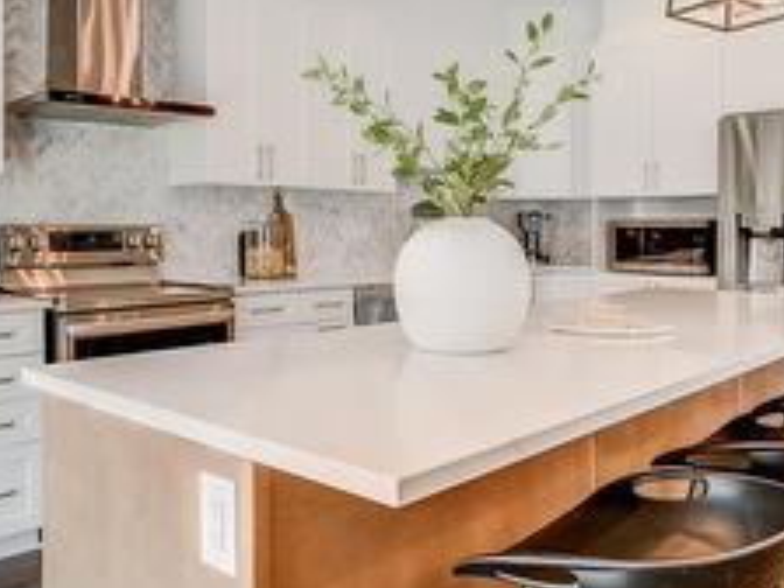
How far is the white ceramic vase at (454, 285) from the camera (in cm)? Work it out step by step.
Opposite edges: (392, 285), (533, 285)
Actual size ~ 29.6 cm
Apparent size = 533 - 392 = 141 px
Focal length ~ 850 px
Depth = focal length * actual size / apparent size = 850 * 29.6 / 141 = 178.4 cm
